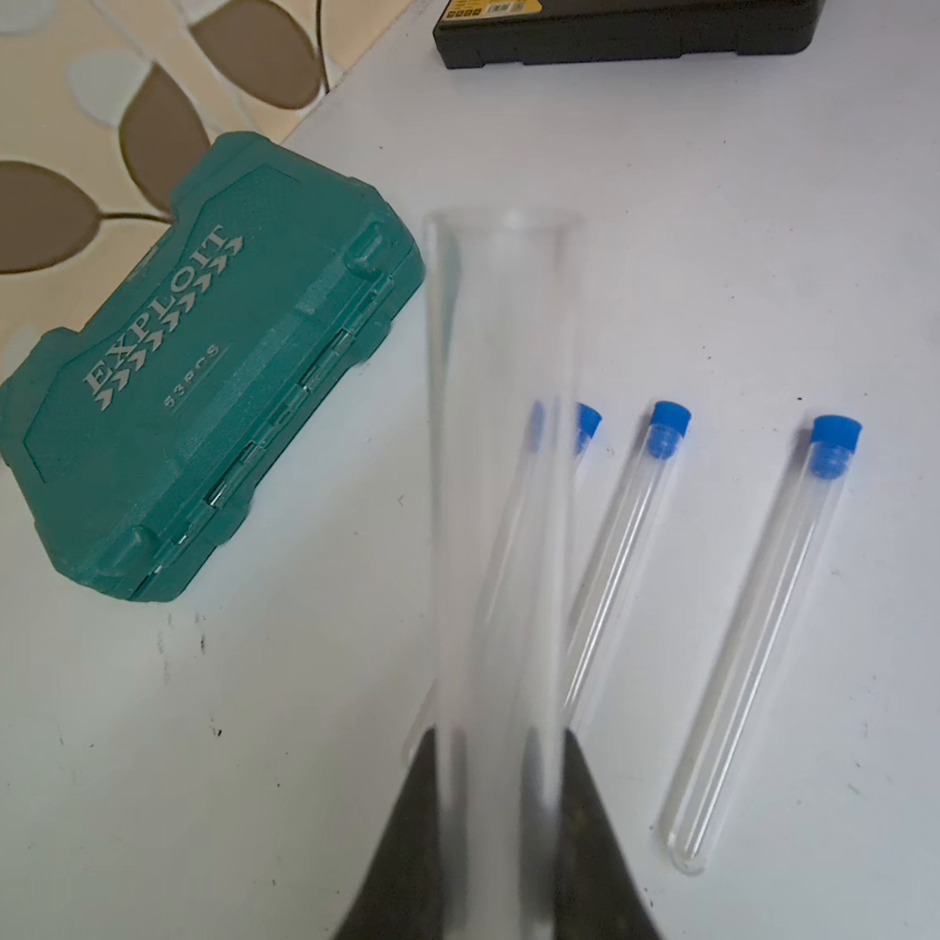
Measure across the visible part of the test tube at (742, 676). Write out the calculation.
Physical span ≈ 16.1 cm
Edge pixels: (675, 864), (836, 416)
Apparent span = √((836 - 675)² + (864 - 416)²) = 476 px
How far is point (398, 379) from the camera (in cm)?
30.3
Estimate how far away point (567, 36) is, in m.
0.344
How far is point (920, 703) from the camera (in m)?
0.178
